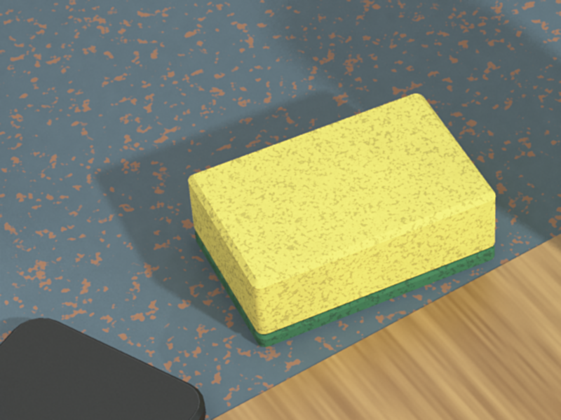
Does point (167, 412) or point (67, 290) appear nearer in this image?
point (167, 412)

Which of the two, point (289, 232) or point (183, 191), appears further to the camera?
point (183, 191)

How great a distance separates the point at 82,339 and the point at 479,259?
0.466 ft

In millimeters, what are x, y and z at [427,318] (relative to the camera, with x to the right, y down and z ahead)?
(51, 38, 810)

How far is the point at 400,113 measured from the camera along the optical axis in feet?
2.732

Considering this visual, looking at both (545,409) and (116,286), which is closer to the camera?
(545,409)

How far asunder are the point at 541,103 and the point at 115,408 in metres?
0.212

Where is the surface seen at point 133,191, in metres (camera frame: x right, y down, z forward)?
(-0.054, -0.007, 0.861)

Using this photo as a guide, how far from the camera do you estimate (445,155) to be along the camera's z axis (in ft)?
2.681

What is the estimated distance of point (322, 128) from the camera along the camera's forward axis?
83.0cm

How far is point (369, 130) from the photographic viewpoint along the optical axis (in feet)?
2.715

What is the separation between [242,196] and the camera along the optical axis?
809mm

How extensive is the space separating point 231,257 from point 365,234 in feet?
0.153

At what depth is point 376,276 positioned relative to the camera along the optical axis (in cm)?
80.4

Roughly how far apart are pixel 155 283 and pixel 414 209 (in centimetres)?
9.8

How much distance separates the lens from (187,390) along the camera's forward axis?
0.783 meters

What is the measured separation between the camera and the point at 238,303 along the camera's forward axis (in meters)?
0.813
